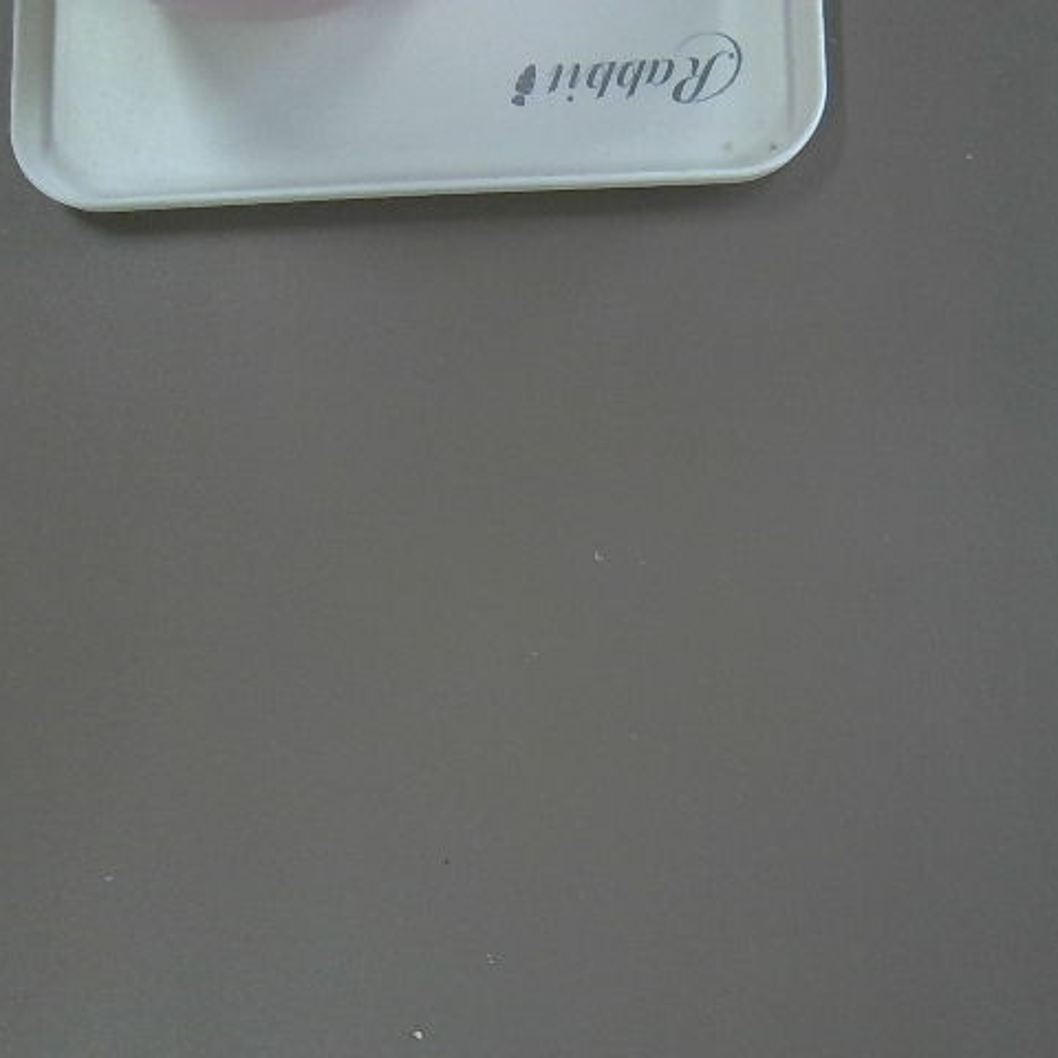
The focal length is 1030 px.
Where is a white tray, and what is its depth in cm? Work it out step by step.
Position in the image: (417, 98)
Opposite edges: (9, 105), (825, 105)
Size in pixels = 825 - 9 = 816 px
True size: about 31.1 cm
Distance from the camera = focal length * true size / size in pixels = 1030 * 31.1 / 816 = 39.3 cm
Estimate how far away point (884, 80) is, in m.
0.39
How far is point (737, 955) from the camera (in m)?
0.36
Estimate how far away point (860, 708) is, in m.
0.37
